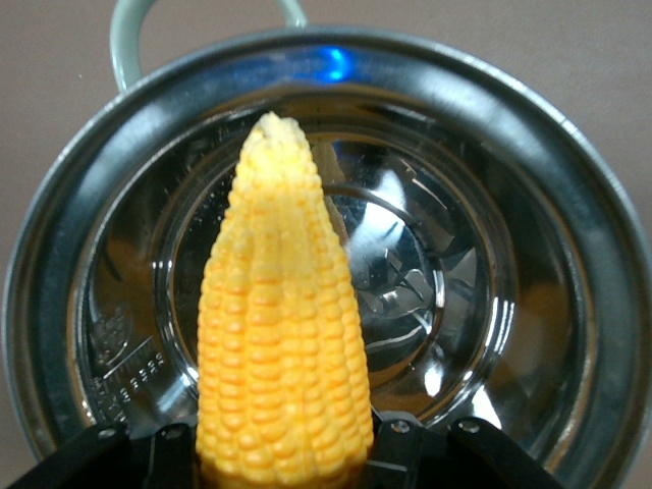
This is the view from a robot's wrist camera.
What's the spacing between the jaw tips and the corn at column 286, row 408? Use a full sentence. The gap between the jaw tips and the corn at column 286, row 408 is about 6.6 cm.
